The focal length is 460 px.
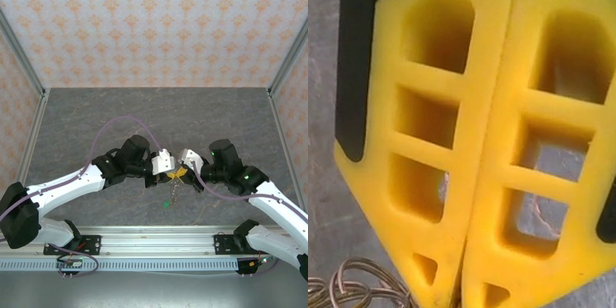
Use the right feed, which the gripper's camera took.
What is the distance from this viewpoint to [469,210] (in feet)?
0.242

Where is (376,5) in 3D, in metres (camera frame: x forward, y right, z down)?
(0.071, -0.013, -0.023)

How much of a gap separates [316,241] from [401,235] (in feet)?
0.803

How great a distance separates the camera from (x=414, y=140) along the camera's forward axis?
0.074m

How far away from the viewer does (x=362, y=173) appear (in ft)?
0.258

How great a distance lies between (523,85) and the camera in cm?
6.6

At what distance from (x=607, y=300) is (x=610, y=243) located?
23.1cm

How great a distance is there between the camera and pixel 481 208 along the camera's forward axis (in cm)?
7.4

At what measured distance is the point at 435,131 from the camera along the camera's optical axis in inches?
3.33

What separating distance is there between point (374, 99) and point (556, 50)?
0.029 meters

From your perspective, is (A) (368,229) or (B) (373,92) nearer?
(B) (373,92)

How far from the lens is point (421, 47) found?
0.076m

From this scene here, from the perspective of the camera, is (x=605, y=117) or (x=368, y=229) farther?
(x=368, y=229)

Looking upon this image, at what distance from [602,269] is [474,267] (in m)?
0.021

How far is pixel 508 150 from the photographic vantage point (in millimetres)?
69

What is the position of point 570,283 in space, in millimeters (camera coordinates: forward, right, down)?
(73, 17, 21)

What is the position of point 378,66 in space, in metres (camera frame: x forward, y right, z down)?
(0.073, -0.013, -0.014)

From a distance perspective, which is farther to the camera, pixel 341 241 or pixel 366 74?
pixel 341 241

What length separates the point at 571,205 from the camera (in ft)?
0.226

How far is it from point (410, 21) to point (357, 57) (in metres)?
0.011

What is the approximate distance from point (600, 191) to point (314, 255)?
0.874 ft
